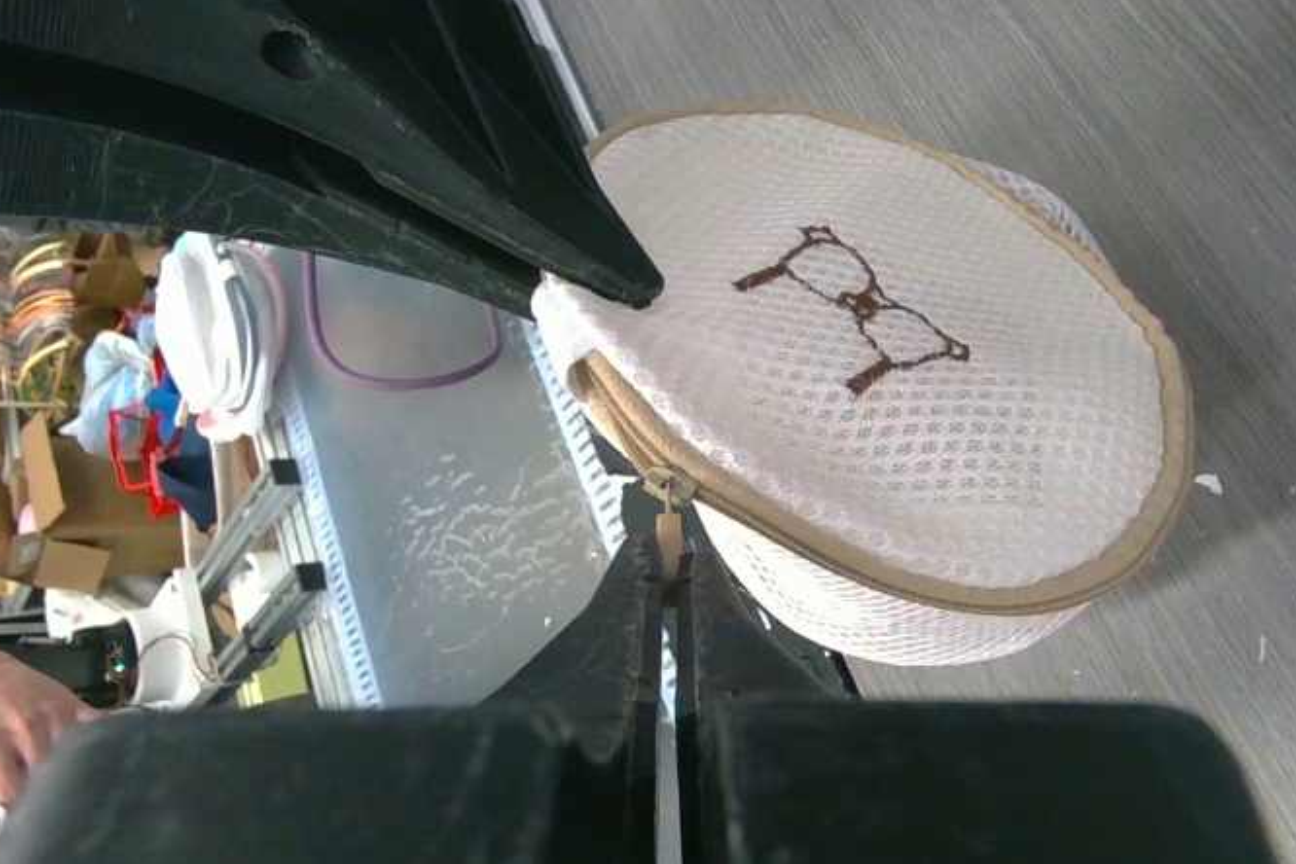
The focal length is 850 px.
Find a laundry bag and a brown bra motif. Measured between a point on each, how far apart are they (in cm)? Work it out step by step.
Laundry bag: at (892, 382), depth: about 16.9 cm
Brown bra motif: at (863, 304), depth: about 18.3 cm
Gap in the image plane: about 1.8 cm
Depth gap = 18.3 - 16.9 = 1.4 cm
Total distance = sqrt(gap in the image plane^2 + depth gap^2) = sqrt(1.8^2 + 1.4^2) = 2.3 cm
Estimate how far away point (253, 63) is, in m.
0.138
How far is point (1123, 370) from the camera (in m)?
0.210
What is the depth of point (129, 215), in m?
0.153
